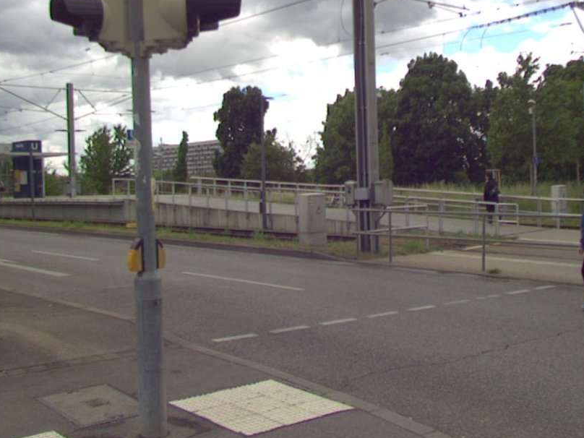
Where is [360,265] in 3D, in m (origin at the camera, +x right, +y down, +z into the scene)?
(1.30, 0.85, 13.74)

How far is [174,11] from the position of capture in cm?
396

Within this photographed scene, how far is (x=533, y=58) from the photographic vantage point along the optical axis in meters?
36.4

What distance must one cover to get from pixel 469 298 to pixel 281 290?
104 inches

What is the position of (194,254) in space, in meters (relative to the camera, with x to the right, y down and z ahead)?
(-2.20, 0.77, 16.32)

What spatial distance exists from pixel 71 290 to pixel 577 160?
35335mm

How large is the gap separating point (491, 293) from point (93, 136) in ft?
189

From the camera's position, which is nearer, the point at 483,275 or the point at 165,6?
the point at 165,6

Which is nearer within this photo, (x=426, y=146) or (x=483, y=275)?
(x=483, y=275)

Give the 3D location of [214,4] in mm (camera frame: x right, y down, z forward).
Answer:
(-435, -1173, 4002)

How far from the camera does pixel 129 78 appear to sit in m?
4.16

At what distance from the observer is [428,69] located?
2056 inches

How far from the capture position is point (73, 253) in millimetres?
16670

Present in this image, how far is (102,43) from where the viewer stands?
14.1ft

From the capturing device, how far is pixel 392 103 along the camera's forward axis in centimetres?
5270

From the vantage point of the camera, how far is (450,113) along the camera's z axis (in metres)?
49.0

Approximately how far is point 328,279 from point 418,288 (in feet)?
5.47

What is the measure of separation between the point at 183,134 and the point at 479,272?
4876 cm

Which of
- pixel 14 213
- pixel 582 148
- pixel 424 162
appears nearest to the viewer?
pixel 582 148

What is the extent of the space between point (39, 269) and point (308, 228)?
5895 mm

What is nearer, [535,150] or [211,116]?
[535,150]

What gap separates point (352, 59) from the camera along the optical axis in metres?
15.1

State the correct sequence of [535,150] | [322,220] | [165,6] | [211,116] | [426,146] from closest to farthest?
[165,6] → [322,220] → [535,150] → [426,146] → [211,116]
